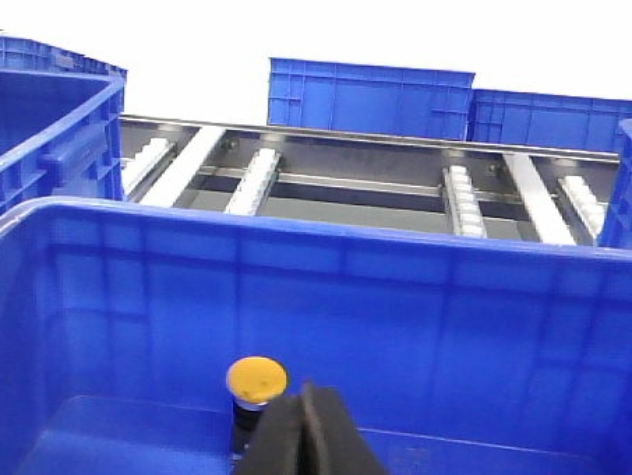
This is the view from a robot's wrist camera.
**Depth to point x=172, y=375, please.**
48.9 centimeters

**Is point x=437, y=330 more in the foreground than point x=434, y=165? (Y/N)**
Y

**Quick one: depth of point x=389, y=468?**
45.4 centimeters

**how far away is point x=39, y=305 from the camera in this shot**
45.2 centimeters

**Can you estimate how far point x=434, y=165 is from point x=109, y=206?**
67.1 centimeters

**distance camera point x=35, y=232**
43.6 centimeters

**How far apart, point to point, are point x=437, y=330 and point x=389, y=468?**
9.9 centimeters

